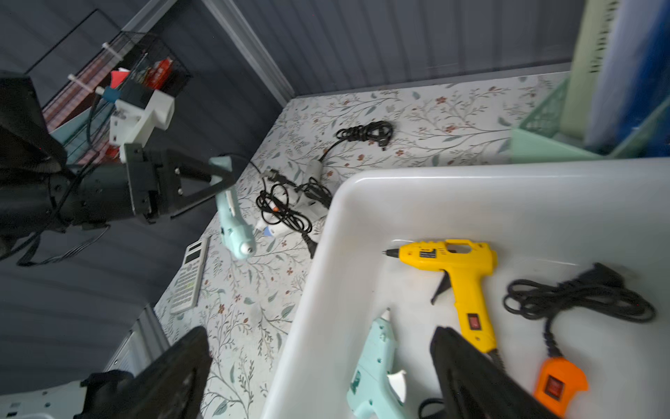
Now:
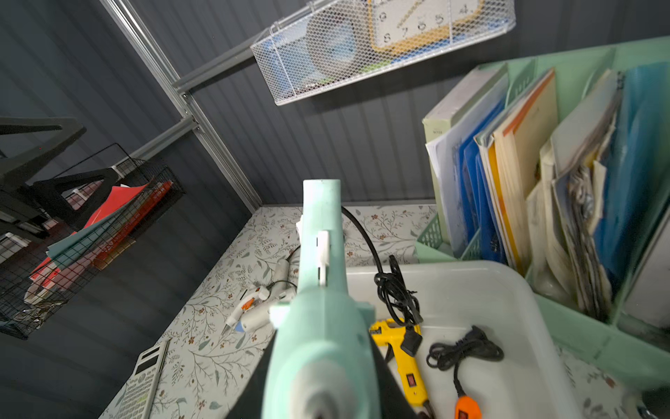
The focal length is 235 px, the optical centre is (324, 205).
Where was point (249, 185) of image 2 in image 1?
[276, 70]
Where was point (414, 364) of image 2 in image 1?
[480, 301]
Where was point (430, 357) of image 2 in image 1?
[510, 298]
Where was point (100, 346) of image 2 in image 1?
[150, 238]
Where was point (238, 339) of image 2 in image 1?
[268, 242]
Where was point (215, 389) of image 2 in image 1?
[248, 286]
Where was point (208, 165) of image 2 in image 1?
[224, 42]
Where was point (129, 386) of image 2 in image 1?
[181, 273]
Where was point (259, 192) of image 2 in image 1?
[289, 79]
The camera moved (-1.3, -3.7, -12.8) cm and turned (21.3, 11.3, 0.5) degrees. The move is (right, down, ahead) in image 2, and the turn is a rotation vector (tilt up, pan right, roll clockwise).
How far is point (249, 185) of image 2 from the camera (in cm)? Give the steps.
Same point in image 1: (276, 70)
Lens distortion: small, but non-square pixels can throw off triangulation
Depth ≈ 95.9 cm
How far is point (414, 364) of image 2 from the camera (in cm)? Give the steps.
Same point in image 1: (480, 301)
Lens distortion: small, but non-square pixels can throw off triangulation
Depth ≈ 35.2 cm
